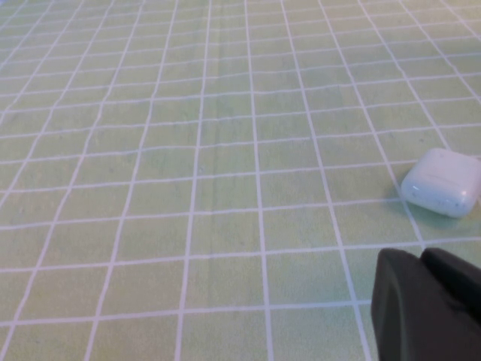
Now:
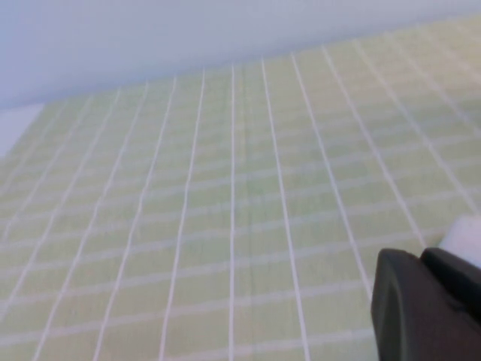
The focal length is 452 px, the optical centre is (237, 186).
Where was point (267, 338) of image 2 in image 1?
[225, 250]
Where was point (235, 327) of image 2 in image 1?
[193, 238]
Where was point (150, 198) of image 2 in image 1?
[112, 106]
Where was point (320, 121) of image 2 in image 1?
[299, 47]
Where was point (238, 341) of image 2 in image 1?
[195, 251]
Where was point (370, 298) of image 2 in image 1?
[332, 220]
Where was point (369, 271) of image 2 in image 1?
[334, 195]
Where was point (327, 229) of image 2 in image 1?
[296, 153]
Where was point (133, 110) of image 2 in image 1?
[99, 17]
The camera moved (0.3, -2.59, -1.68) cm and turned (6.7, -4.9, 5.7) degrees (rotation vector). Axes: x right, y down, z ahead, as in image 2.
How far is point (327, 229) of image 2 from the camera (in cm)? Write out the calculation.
Same point in image 1: (296, 153)
Lens distortion: small
With the camera's turn undone = (296, 153) rotated by (-6.7, 4.9, -5.7) degrees = (335, 198)
Disparity in y = 198 - 229 = -31 px
Pixels from centre = 198 - 186 = 12 px
Depth = (focal length * move down - pixels from centre * move ahead) / disparity = (452 * (-2.59) - 12 * (-1.68)) / (-31) = (-1170.68 - (-20.16)) / (-31) = -1150.52 / (-31) = 37.1 cm
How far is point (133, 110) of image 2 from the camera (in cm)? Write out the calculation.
Same point in image 1: (99, 17)
Lens distortion: small
With the camera's turn undone = (99, 17) rotated by (-6.7, 4.9, -5.7) degrees = (132, 90)
Disparity in y = 90 - 110 = -20 px
Pixels from centre = 90 - 186 = -96 px
Depth = (focal length * move down - pixels from centre * move ahead) / disparity = (452 * (-2.59) - (-96) * (-1.68)) / (-20) = (-1170.68 - 161.28) / (-20) = -1331.96 / (-20) = 66.6 cm
